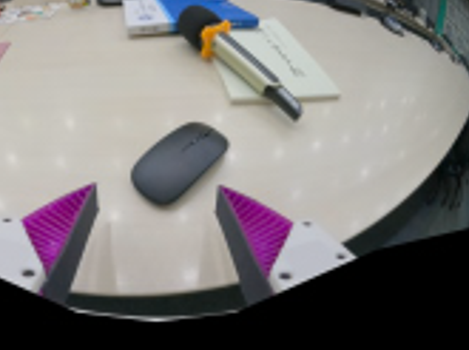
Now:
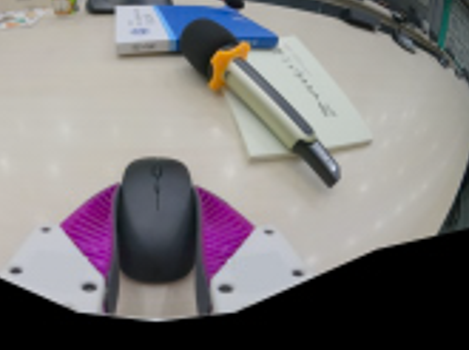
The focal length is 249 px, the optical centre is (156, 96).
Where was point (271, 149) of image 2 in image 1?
[247, 94]
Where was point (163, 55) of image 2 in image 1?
[165, 35]
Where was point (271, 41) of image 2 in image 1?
[253, 22]
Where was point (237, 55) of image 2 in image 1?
[221, 30]
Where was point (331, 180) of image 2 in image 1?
[294, 115]
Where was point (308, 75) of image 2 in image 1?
[283, 47]
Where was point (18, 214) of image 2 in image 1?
[62, 144]
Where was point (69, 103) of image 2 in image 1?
[94, 71]
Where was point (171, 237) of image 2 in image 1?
[176, 134]
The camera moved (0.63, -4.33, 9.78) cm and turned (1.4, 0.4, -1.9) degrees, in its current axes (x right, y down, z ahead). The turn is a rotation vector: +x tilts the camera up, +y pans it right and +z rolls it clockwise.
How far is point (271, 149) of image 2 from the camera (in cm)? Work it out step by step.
Match in image 1: (247, 94)
Lens distortion: too large to triangulate
Depth by eye ~ 23.5 cm
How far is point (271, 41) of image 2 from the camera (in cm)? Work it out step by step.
Match in image 1: (253, 22)
Lens distortion: too large to triangulate
Depth by eye ~ 41.1 cm
